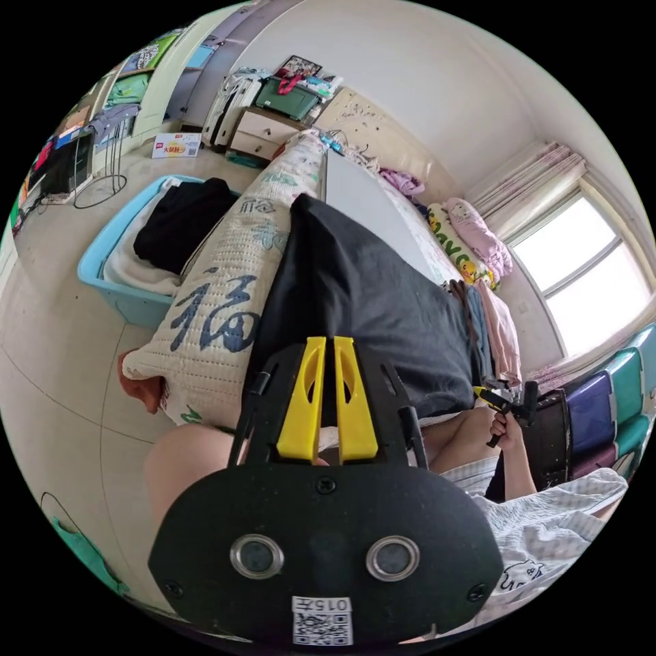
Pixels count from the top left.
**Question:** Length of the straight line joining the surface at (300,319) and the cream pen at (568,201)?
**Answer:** I can't see the cream pen here.

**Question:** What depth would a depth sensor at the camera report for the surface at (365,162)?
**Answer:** 130.2 centimetres

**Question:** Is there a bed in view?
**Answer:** Yes

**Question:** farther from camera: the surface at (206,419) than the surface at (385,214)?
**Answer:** No

